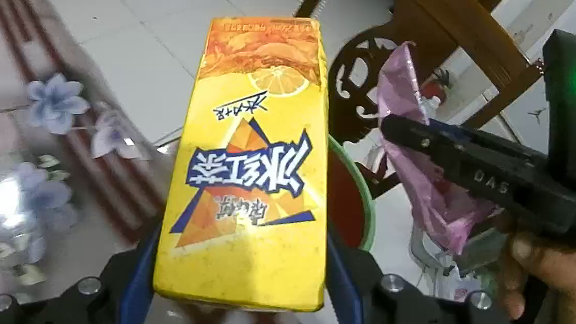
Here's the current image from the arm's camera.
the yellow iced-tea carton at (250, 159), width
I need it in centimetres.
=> ~5.1 cm
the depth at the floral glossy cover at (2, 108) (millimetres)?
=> ~217 mm
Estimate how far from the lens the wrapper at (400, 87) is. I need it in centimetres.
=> ~20.0 cm
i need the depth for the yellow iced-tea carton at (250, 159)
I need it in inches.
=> ~4.2 in
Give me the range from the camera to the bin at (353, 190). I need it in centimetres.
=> ~43.3 cm
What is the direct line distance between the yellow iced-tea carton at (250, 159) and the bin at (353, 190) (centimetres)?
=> ~36.9 cm
